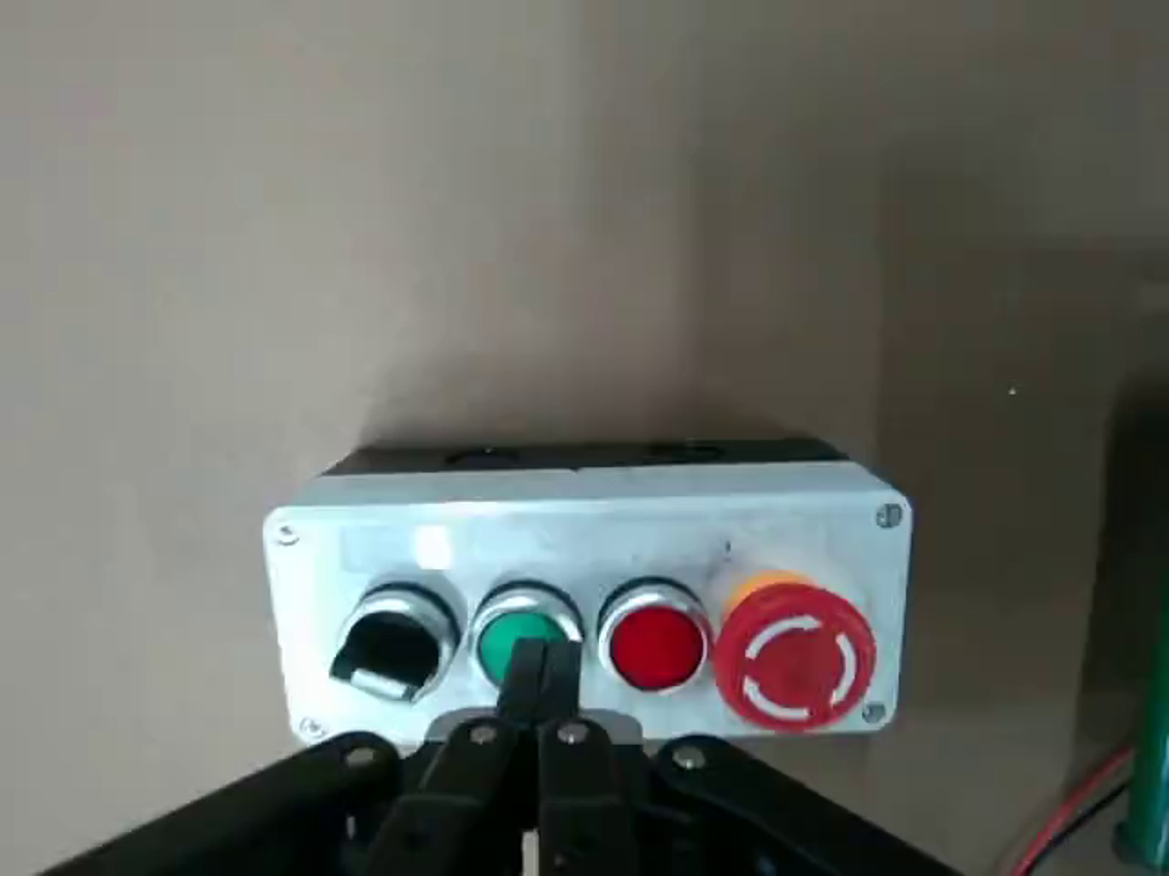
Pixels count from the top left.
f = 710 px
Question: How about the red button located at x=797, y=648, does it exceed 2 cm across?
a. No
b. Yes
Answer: b

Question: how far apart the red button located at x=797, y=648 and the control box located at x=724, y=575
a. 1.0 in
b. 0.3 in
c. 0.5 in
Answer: a

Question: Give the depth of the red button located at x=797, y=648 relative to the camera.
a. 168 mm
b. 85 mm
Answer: a

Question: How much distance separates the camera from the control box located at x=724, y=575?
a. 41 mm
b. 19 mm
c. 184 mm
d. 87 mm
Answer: c

